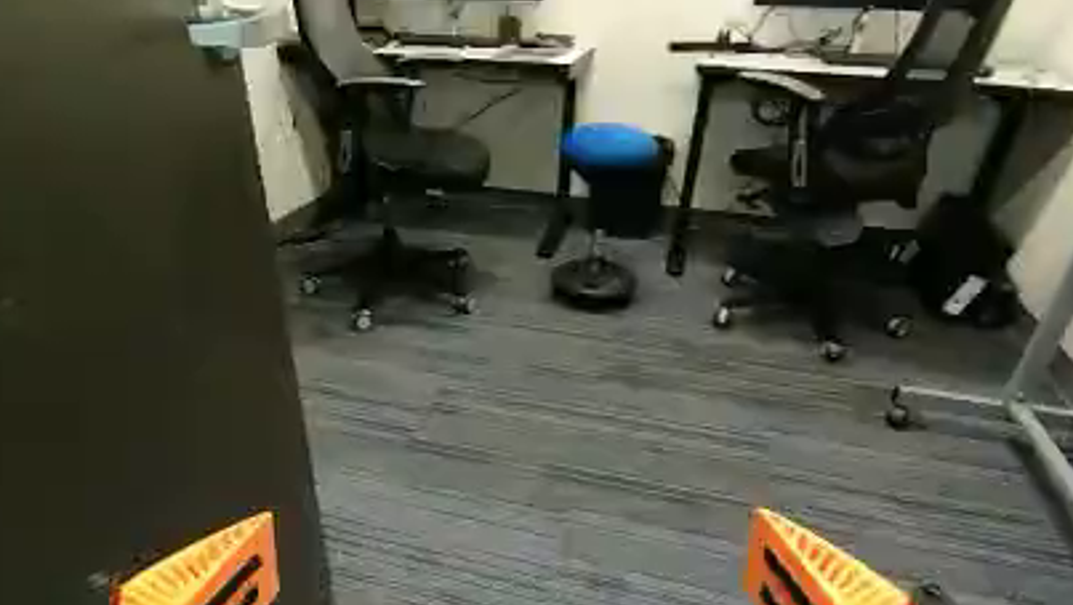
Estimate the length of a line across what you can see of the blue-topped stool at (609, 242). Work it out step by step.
Physical span ≈ 60.1 cm
Edges: (605, 307), (619, 126)
Span in pixels = sqrt((619 - 605)^2 + (307 - 126)^2) = 182 px
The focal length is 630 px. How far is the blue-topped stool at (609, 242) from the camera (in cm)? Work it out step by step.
Distance from the camera = focal length * physical span / span in pixels = 630 * 60.1 / 182 = 208.0 cm
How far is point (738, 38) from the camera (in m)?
2.60
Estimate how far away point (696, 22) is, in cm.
263.0
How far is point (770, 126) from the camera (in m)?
2.54
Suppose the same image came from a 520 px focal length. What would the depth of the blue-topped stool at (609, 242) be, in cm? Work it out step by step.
Distance from the camera = focal length * physical span / span in pixels = 520 * 60.1 / 182 = 171.7 cm
